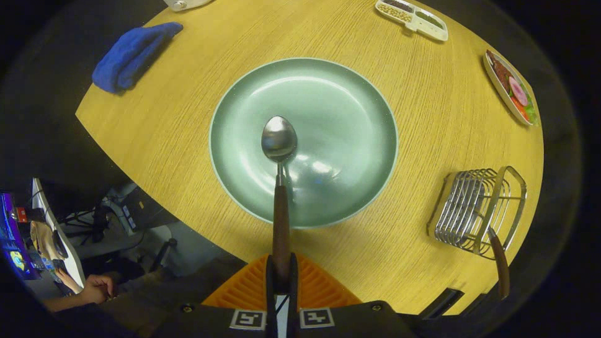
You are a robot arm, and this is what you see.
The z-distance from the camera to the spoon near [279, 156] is 216 millimetres.
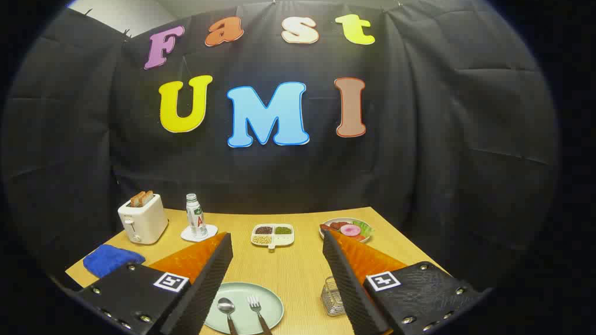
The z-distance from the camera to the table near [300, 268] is 504 millimetres.
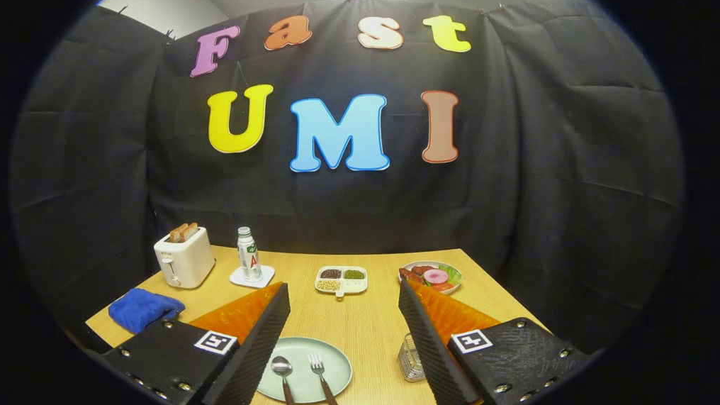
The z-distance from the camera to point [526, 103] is 746 millimetres.
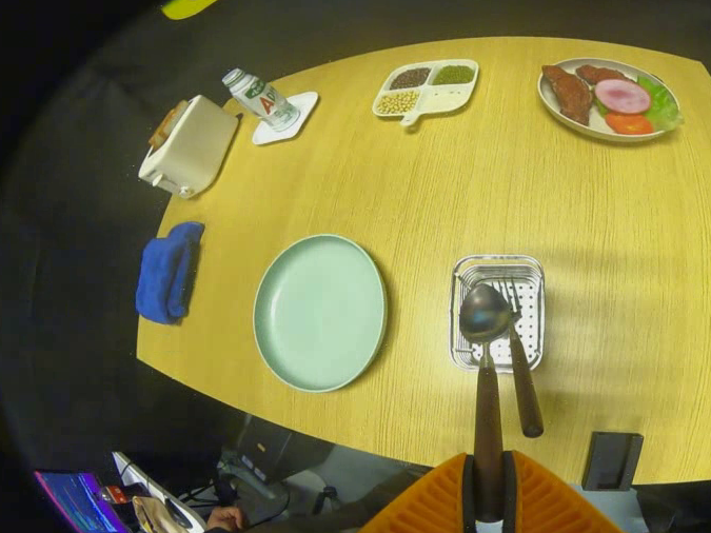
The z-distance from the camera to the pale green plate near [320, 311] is 444 millimetres.
